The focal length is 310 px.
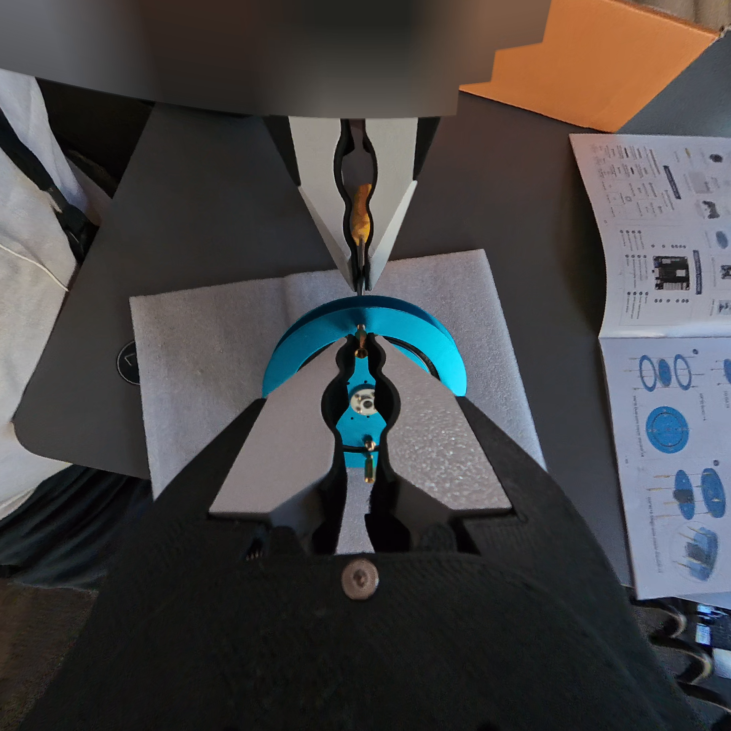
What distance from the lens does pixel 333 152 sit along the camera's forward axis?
0.151m

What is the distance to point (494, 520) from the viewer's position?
0.206 feet

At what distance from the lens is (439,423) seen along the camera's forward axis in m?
0.086

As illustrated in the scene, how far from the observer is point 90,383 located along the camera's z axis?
0.212 meters

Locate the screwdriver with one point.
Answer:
(362, 215)

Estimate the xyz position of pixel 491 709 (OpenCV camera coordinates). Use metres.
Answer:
(0.016, 0.043, 0.038)

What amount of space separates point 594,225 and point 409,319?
258 mm

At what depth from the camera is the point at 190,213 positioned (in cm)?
23.9

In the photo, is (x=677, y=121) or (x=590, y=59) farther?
(x=677, y=121)

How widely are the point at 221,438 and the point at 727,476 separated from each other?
0.397 m

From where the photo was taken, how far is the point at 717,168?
0.301 metres

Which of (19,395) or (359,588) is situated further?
(19,395)

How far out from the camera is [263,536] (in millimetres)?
61

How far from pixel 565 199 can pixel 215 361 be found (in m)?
0.340

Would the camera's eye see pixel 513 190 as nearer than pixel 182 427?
No

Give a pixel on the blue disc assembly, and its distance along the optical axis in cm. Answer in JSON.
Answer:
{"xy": [308, 348], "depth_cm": 15.9}

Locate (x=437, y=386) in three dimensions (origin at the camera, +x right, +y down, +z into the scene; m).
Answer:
(0.023, 0.007, 0.100)

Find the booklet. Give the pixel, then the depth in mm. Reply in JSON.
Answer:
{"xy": [664, 356], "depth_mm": 273}

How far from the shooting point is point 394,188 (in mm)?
157

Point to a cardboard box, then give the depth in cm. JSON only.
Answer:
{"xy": [593, 59], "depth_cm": 24.7}

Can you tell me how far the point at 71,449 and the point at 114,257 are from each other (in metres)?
0.138
